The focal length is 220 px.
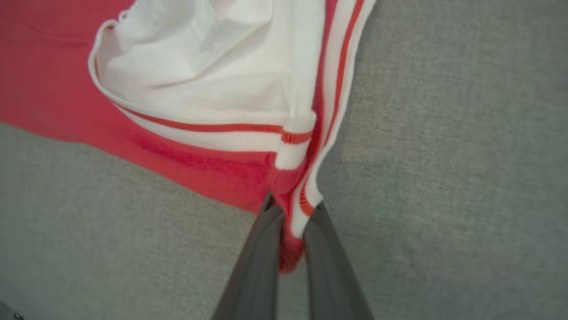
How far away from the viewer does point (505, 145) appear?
98mm

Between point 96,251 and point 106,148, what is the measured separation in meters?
0.065

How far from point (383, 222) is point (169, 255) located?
0.386 feet

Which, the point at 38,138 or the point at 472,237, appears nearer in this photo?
the point at 472,237

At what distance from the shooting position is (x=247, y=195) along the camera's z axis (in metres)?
0.113

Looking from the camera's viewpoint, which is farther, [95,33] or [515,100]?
[95,33]

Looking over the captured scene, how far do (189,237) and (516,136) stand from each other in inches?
6.75

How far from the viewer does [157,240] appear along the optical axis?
12.5cm

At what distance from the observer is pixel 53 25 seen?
0.138 meters

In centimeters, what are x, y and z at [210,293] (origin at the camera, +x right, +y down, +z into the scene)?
(-4.0, 7.4, 12.0)

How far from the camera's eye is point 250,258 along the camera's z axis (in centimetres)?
6.2

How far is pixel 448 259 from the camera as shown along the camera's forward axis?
0.100 m

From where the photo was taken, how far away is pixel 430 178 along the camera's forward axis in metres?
0.103

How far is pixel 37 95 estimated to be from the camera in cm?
14.1

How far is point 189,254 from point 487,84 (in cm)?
17.5

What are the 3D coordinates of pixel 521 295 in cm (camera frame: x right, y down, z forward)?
(11.1, 6.3, 9.5)

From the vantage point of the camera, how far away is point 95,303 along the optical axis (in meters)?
0.137

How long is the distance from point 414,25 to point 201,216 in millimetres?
149

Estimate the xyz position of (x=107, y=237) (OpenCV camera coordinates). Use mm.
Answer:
(-108, 48, 131)

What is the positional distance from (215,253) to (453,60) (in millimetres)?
156

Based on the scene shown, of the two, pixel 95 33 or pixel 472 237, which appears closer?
pixel 472 237
